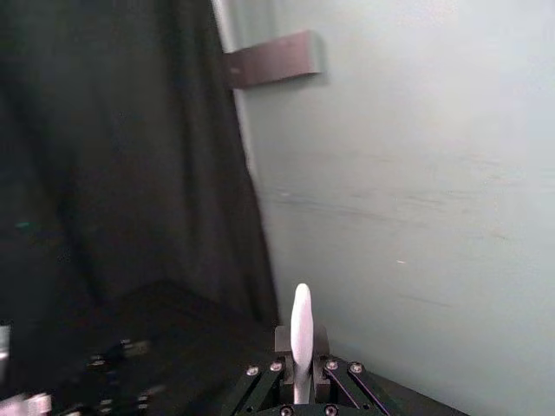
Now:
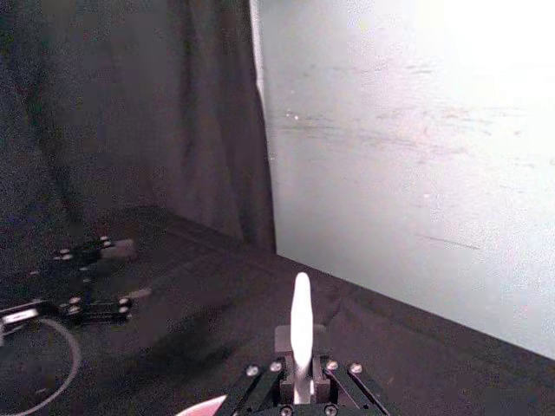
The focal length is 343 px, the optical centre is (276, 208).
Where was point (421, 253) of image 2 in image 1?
[403, 310]
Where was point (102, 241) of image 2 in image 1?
[124, 344]
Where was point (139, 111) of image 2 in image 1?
[149, 202]
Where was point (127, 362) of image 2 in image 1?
out of view
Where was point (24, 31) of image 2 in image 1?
[57, 157]
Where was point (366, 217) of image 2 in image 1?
[353, 279]
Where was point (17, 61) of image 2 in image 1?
[51, 180]
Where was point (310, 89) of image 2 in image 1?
[294, 172]
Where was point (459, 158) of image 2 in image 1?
[422, 231]
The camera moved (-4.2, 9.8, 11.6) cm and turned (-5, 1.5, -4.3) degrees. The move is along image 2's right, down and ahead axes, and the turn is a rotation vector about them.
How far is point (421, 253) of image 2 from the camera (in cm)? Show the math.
Match in image 1: (403, 310)
Lens distortion: small
Corrected for the turn = (403, 310) rotated by (5, -1.5, 4.3) degrees = (384, 286)
Disparity in x = 384 - 421 = -37 px
Pixels from centre = 384 - 276 = 108 px
Depth = (focal length * move right - pixels from centre * move ahead) / disparity = (343 * (-4.2) - 108 * 11.6) / (-37) = (-1440.6 - 1252.8) / (-37) = -2693.4 / (-37) = 72.8 cm
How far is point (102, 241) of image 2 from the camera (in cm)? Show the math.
Match in image 1: (124, 344)
Lens distortion: small
Corrected for the turn = (124, 344) rotated by (5, -1.5, 4.3) degrees = (109, 300)
Disparity in y = 300 - 241 = 59 px
Pixels from centre = 300 - 208 = 92 px
Depth = (focal length * move down - pixels from centre * move ahead) / disparity = (343 * 9.8 - 92 * 11.6) / 59 = (3361.4 - 1067.2) / 59 = 2294.2 / 59 = 38.9 cm
